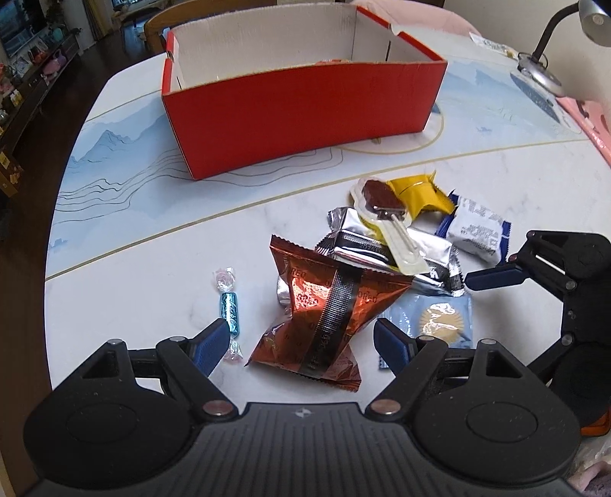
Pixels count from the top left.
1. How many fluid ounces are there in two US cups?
There are 16 US fluid ounces in two US cups.
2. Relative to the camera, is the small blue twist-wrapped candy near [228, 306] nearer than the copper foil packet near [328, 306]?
nope
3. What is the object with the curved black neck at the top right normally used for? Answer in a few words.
Lighting up a desk
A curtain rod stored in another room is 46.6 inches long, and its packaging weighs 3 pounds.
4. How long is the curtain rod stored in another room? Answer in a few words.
46.6 inches
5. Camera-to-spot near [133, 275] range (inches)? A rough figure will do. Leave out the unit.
9
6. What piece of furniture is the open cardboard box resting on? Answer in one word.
Table
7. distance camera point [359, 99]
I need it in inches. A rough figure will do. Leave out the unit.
9
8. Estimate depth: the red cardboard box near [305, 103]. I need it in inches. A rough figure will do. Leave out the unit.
9
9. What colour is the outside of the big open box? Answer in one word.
Red
